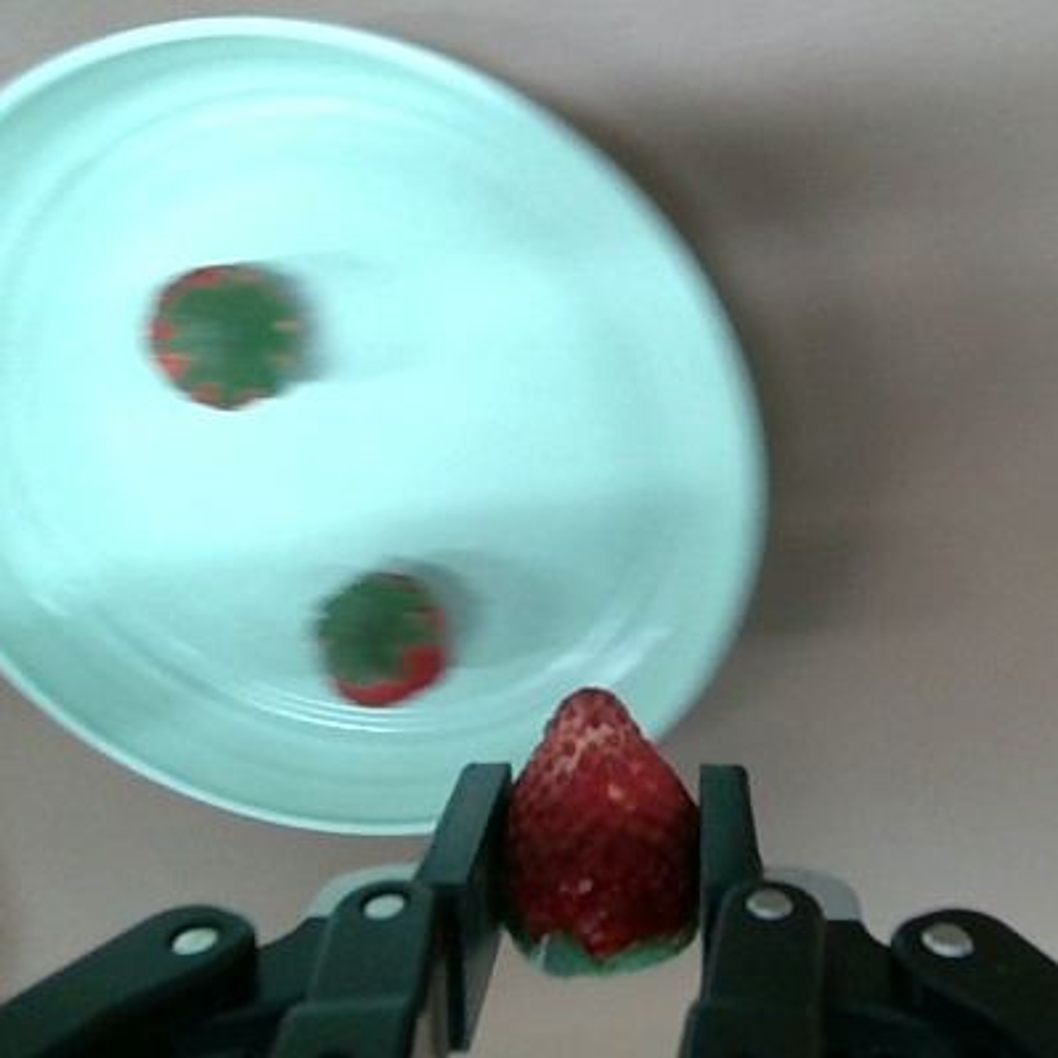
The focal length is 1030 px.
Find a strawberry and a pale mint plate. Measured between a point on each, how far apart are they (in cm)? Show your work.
Strawberry: at (597, 833), depth: about 13.6 cm
Pale mint plate: at (608, 319), depth: about 22.8 cm
Offset in the image plane: about 7.8 cm
Depth offset = 22.8 - 13.6 = 9.2 cm
Distance = sqrt(offset in the image plane^2 + depth offset^2) = sqrt(7.8^2 + 9.2^2) = 12.1 cm
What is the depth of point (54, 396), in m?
0.243
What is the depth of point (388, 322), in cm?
23.4
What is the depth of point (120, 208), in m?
0.224
